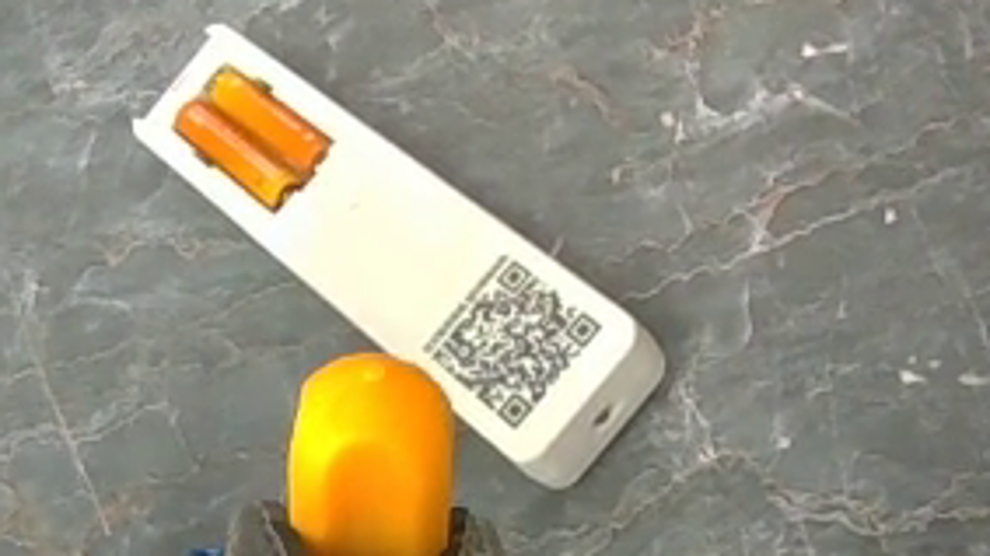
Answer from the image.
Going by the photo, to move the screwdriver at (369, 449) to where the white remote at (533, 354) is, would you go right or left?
right
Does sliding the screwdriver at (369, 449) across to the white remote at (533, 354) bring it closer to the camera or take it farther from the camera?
farther
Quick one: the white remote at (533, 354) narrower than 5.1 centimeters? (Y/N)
Y
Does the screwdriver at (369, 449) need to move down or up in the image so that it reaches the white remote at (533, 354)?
up
